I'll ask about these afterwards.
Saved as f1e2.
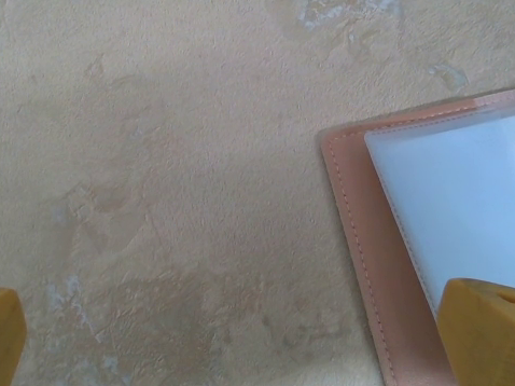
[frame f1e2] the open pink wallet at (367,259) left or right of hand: right
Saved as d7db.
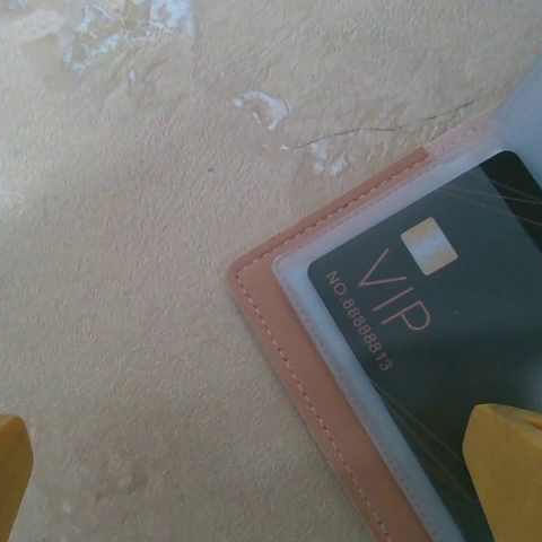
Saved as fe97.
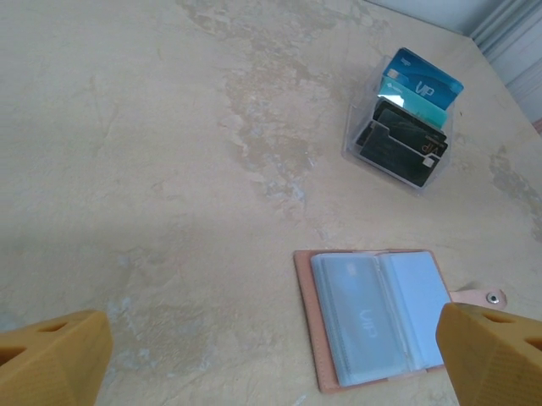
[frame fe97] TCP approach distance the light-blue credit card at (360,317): 0.121 m
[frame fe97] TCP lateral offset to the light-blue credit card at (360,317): 0.070 m right
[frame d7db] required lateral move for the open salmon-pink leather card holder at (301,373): right
